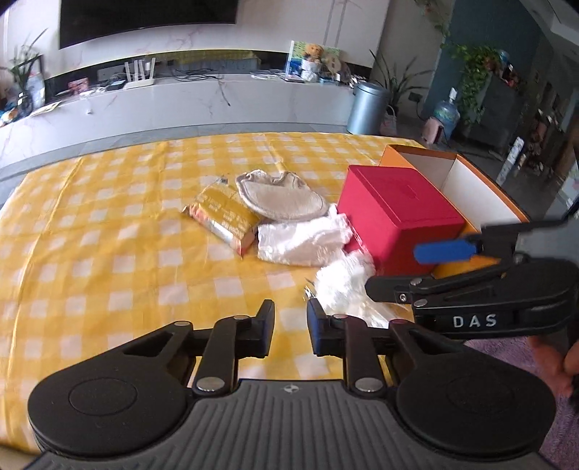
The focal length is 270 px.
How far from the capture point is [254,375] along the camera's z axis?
0.236 metres

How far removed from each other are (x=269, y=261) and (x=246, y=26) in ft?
5.961

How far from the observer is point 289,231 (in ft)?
1.103

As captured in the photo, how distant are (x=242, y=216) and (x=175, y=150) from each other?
296 millimetres

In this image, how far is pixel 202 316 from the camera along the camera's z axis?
0.272 metres

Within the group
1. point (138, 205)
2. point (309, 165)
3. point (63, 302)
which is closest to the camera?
point (63, 302)

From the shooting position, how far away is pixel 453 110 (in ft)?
6.914

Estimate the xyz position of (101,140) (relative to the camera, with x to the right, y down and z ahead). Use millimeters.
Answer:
(-1208, -645, 1318)

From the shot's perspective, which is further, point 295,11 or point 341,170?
point 295,11

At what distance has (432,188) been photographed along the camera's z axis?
0.317 metres

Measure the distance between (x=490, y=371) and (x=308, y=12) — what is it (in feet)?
7.000

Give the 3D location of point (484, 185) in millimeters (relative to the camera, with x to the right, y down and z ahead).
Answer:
(375, -111, 424)

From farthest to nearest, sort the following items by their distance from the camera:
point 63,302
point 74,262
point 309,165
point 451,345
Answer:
1. point 309,165
2. point 74,262
3. point 63,302
4. point 451,345

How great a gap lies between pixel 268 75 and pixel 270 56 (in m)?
0.180

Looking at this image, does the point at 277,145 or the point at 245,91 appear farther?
the point at 245,91

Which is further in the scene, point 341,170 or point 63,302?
point 341,170

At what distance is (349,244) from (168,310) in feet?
0.740

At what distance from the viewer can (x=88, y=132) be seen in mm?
1259

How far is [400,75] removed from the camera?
193.8 centimetres

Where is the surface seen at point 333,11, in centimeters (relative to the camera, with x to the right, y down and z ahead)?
(30.4, -168.6, 141.9)

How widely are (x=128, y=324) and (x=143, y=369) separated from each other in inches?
9.32

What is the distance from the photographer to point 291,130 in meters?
1.680

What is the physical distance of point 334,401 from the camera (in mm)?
54
